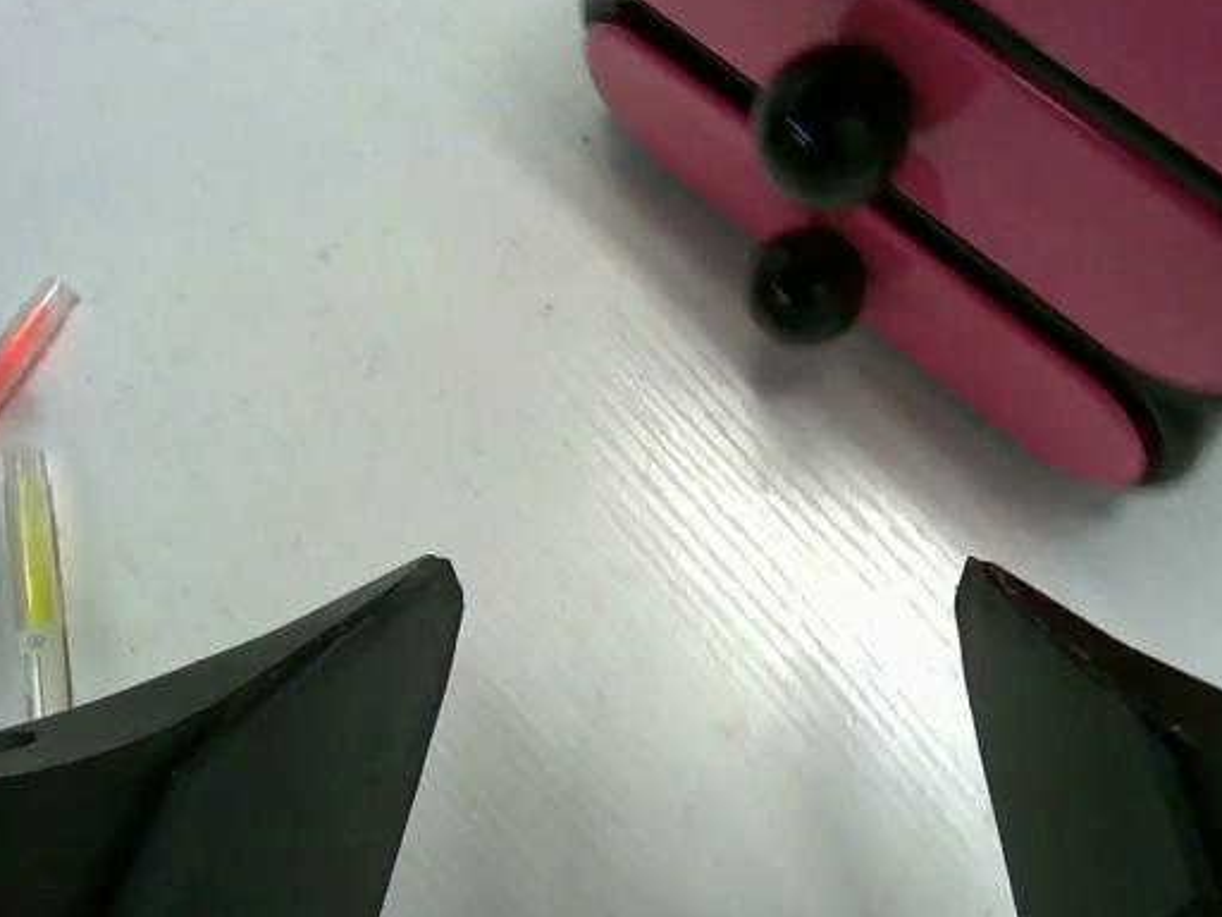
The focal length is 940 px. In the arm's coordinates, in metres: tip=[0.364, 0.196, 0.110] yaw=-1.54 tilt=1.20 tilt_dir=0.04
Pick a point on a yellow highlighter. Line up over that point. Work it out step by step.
Yellow highlighter: at (32, 502)
Where the gripper would land: (728, 660)
Offset right in the picture ≈ -0.195 m
Offset up in the picture ≈ 0.042 m
Picture right, in the arm's axes = (cos(yaw), sin(yaw)) = (cos(-1.54), sin(-1.54)) = (0.031, -1.000)
Picture up, in the arm's axes = (-sin(yaw), cos(yaw)) = (1.000, 0.031)
Move = offset right × picture right + offset up × picture up = -0.195 × (0.031, -1.000) + 0.042 × (1.000, 0.031) = (0.036, 0.196) m
Target = tip + move = (0.364, 0.196) + (0.036, 0.196) = (0.400, 0.392) m
Distance to move = √(0.036² + 0.196²) = 0.199 m
Lined up before moving (within 0.02 m)? 0.199 ≥ 0.02, so no
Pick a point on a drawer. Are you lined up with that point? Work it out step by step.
Drawer: at (1087, 428)
Where the gripper would land: (728, 660)
Offset right in the picture ≈ 0.084 m
Offset up in the picture ≈ 0.047 m
Picture right, in the arm's axes = (cos(yaw), sin(yaw)) = (cos(-1.54), sin(-1.54)) = (0.031, -1.000)
Picture up, in the arm's axes = (-sin(yaw), cos(yaw)) = (1.000, 0.031)
Move = offset right × picture right + offset up × picture up = 0.084 × (0.031, -1.000) + 0.047 × (1.000, 0.031) = (0.050, -0.083) m
Target = tip + move = (0.364, 0.196) + (0.050, -0.083) = (0.414, 0.113) m
Distance to move = √(0.050² + (-0.083)²) = 0.097 m
Lined up (within 0.02 m)? 0.097 ≥ 0.02, so no
